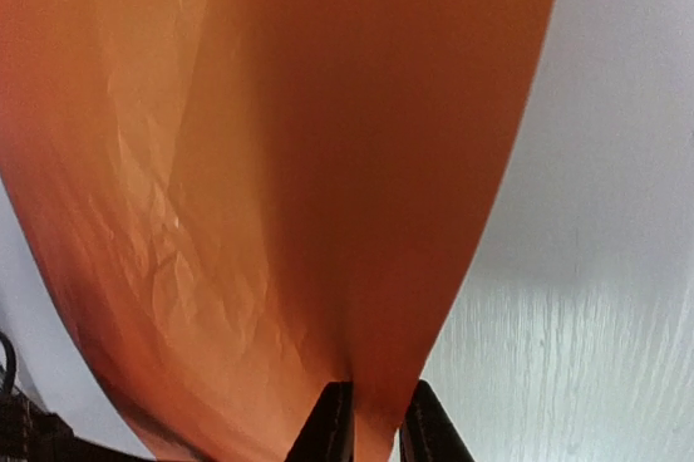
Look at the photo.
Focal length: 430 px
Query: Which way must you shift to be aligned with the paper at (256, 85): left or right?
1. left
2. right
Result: 1
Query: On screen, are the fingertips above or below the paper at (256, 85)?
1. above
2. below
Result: 2
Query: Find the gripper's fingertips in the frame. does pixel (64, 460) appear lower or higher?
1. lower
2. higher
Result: 1
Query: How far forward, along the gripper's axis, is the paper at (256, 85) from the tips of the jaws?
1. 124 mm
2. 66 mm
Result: 2
